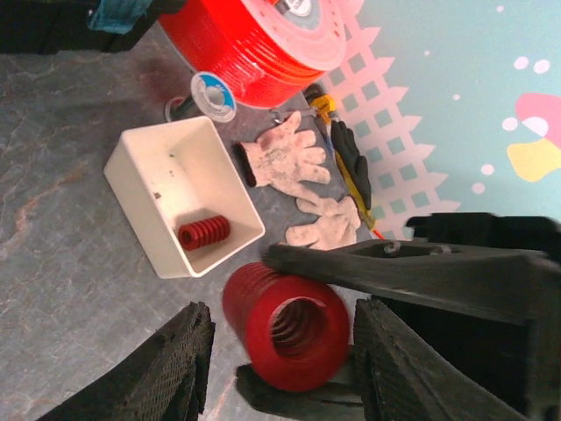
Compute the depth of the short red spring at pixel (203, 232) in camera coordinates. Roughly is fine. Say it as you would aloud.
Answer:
Three hundred seventy-seven millimetres.
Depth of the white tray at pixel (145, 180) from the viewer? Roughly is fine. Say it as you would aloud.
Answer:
Three hundred millimetres.
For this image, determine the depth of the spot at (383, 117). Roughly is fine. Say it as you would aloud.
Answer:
Six hundred ninety-three millimetres.
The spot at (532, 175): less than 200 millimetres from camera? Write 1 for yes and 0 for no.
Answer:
0
